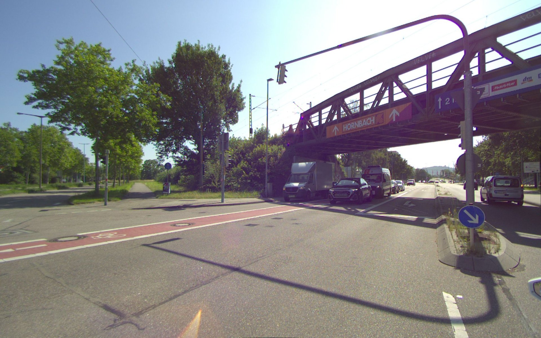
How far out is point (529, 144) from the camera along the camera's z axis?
125 ft

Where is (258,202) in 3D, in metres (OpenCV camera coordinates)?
(-1.00, 2.21, 20.02)

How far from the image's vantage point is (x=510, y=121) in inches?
815

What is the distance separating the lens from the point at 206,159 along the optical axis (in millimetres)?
29819

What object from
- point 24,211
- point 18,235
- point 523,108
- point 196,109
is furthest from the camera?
point 196,109

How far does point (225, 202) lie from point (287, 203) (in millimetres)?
4234

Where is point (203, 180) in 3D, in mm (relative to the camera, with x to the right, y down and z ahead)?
(-7423, 989, 29790)

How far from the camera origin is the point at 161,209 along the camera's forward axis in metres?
15.8

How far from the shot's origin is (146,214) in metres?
13.5

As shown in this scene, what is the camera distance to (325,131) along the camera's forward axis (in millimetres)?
26643

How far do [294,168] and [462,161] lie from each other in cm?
1510

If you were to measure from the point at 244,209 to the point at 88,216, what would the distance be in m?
7.40

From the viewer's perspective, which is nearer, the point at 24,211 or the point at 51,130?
the point at 24,211

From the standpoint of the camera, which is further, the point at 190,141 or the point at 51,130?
the point at 51,130

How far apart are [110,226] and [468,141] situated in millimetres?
11852

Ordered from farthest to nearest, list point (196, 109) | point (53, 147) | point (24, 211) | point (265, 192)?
point (53, 147) > point (196, 109) > point (265, 192) > point (24, 211)

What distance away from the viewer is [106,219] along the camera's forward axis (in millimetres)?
11666

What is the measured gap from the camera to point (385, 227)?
9.13m

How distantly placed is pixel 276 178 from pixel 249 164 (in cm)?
418

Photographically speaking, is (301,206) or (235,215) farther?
(301,206)

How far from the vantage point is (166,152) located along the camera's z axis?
103ft

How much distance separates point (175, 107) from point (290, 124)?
42.1 ft

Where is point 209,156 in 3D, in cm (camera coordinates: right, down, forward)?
(-774, -172, 3421)
